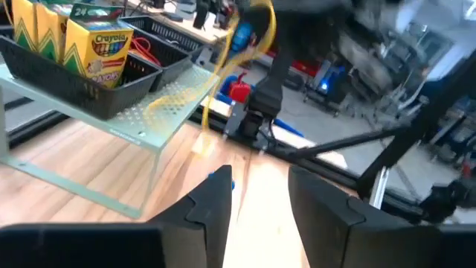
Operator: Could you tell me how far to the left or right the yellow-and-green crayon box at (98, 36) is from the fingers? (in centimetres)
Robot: The arm's lateral step to align the jaws with the yellow-and-green crayon box at (98, 36) is 16.6 cm left.
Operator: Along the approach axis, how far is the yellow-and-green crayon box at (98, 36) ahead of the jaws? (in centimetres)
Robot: The approach depth from the fingertips to the yellow-and-green crayon box at (98, 36) is about 18.6 cm.
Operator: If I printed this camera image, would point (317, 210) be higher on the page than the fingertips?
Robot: No.
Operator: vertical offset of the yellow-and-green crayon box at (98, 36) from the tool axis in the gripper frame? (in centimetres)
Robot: For the arm to point straight at the yellow-and-green crayon box at (98, 36), its up/down shift in the end effector's frame is 6.9 cm up.
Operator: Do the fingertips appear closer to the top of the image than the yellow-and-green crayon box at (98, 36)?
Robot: No.
